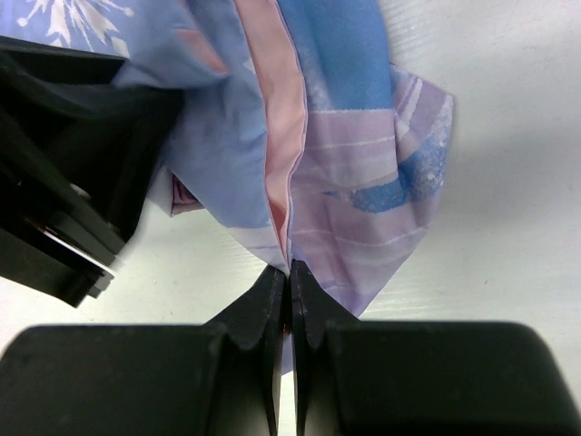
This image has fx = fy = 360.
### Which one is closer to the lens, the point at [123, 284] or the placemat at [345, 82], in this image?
the placemat at [345, 82]

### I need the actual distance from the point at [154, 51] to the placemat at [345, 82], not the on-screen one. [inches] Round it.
about 3 inches

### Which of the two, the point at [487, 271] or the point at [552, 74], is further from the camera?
the point at [487, 271]

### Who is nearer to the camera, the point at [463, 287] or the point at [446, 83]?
the point at [446, 83]

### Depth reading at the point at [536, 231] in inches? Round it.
about 6 inches

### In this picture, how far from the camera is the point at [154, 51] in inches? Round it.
about 6 inches

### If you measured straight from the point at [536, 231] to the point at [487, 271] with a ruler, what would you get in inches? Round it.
about 1 inch

